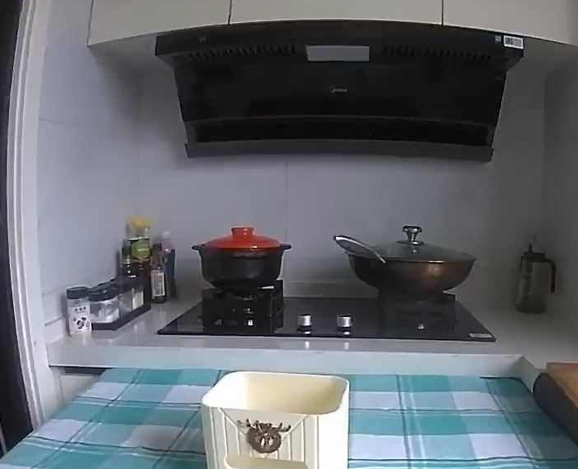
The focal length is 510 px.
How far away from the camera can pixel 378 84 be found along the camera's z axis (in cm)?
133.2

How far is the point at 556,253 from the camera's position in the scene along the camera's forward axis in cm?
128.5

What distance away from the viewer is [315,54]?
127.0 cm

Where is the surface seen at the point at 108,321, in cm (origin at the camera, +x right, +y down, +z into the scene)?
(-44.3, 19.2, 117.5)

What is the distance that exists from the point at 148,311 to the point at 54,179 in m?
0.460

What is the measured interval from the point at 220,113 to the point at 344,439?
107.5 cm

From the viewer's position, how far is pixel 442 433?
2.317 ft

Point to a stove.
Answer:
(329, 316)

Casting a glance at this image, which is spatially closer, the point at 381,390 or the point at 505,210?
the point at 381,390

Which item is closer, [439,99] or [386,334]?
[386,334]

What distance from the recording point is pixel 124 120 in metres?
1.475

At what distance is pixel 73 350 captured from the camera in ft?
3.432

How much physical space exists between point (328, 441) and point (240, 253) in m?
0.749

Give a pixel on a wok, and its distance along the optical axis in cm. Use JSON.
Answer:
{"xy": [411, 271], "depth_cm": 111.9}

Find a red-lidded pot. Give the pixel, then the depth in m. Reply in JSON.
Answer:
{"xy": [241, 258], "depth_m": 1.228}

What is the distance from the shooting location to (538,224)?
144.2cm

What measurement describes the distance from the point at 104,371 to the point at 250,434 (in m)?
0.615

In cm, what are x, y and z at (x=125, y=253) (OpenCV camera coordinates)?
(-48.1, 3.9, 145.2)

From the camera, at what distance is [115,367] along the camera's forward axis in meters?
1.032

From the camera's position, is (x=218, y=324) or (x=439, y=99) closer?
(x=218, y=324)
